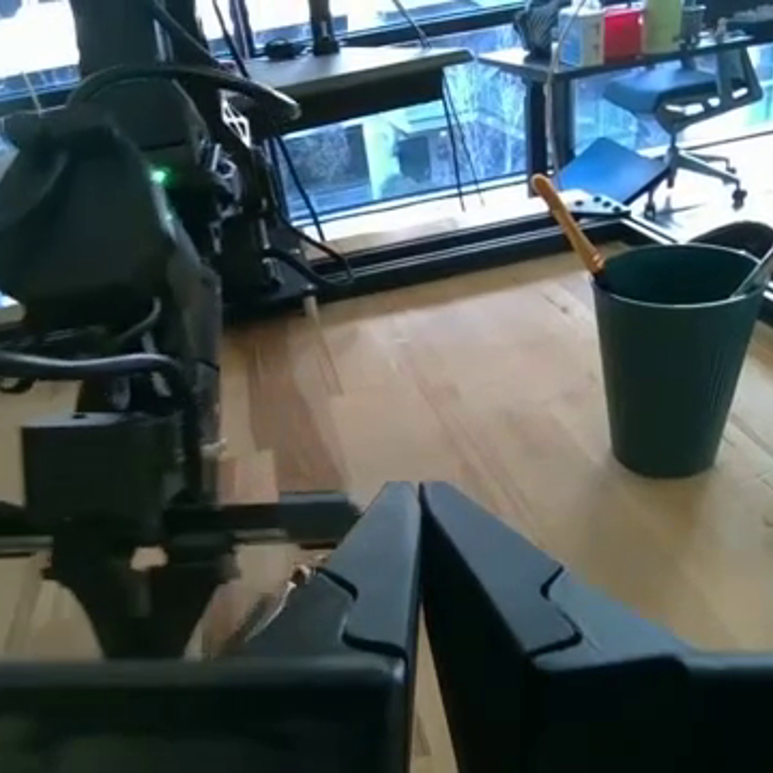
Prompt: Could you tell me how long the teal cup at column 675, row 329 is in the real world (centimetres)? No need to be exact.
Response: 12 centimeters

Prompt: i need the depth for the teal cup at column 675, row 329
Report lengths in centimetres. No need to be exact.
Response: 32 centimeters

